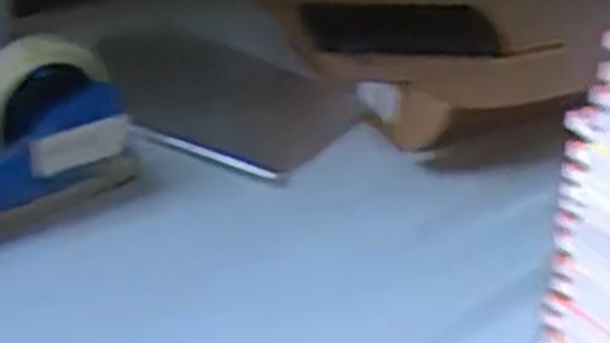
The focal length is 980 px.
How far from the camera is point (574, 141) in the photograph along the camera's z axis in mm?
443

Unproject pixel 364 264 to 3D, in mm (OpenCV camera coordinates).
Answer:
(44, 69, 733)

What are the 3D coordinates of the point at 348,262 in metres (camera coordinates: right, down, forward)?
(0.033, 0.068, 0.735)

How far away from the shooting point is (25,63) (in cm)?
68.2

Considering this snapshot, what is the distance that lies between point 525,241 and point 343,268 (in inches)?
5.35

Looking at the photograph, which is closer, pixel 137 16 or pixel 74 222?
pixel 74 222

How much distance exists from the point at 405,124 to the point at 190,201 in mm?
186

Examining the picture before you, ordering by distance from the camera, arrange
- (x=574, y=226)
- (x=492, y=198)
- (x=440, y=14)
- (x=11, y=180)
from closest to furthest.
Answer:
(x=574, y=226)
(x=11, y=180)
(x=492, y=198)
(x=440, y=14)

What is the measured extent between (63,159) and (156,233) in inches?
3.33

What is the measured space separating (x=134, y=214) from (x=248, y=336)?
5.13 inches

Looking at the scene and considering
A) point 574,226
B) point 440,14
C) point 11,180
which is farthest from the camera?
point 440,14

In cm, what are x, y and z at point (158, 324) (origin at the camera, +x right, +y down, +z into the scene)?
(-9.8, 10.3, 67.4)

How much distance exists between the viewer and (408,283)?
0.707 m

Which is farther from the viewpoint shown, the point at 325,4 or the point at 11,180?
the point at 325,4

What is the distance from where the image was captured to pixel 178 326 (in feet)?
2.214

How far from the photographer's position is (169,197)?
75.8cm

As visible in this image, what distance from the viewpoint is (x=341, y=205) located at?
781 millimetres

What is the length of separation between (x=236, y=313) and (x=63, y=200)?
0.151 metres

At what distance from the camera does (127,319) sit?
2.210ft

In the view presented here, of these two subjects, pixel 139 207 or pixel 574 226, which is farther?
pixel 139 207

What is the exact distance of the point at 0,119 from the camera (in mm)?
685

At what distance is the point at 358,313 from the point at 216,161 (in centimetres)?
17.3

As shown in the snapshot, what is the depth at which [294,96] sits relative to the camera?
2.980ft
